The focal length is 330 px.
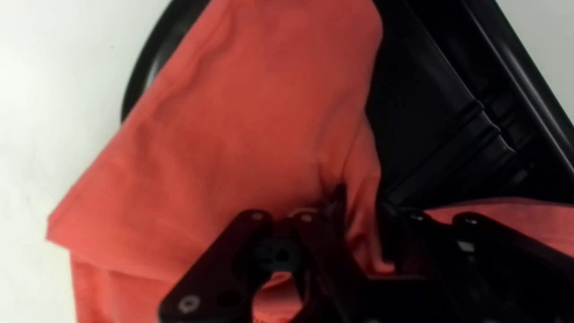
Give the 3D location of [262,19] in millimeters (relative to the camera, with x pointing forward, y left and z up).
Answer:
(136, 11, 59)

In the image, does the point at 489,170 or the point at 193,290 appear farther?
the point at 489,170

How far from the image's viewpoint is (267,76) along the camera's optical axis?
5.50 inches

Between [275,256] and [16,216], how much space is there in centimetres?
13.4

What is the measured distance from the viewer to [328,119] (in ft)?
0.47

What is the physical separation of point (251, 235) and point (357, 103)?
0.242 ft

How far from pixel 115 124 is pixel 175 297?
0.318ft

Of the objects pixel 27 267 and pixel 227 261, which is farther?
pixel 27 267

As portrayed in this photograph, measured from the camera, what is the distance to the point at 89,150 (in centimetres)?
15.2

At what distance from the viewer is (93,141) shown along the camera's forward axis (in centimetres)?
15.1

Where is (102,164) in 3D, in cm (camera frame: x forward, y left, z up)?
(14.0, 7.9, -0.1)

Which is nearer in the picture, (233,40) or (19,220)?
(233,40)

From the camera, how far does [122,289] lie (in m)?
0.15

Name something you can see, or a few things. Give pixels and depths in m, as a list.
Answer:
- shirt [251,111]: 0.142 m

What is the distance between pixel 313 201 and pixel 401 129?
62mm

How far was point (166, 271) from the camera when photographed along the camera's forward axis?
0.15m

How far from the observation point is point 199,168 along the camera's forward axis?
0.14 meters

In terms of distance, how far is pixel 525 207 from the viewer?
0.497 ft
